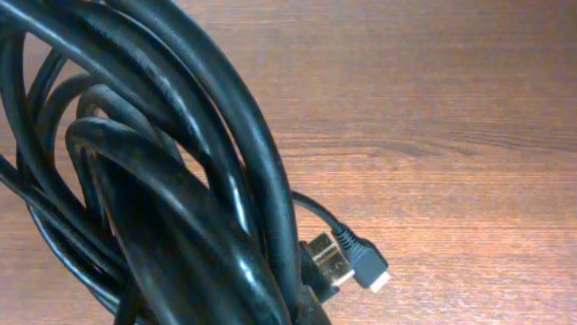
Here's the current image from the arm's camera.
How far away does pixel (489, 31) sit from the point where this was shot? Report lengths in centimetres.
50.2cm
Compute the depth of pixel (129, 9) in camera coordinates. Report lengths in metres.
0.078m
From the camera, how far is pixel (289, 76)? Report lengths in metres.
0.477m
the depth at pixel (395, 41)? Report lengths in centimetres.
49.7cm
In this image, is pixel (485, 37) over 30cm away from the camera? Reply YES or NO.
YES
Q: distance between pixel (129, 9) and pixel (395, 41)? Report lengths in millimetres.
459mm
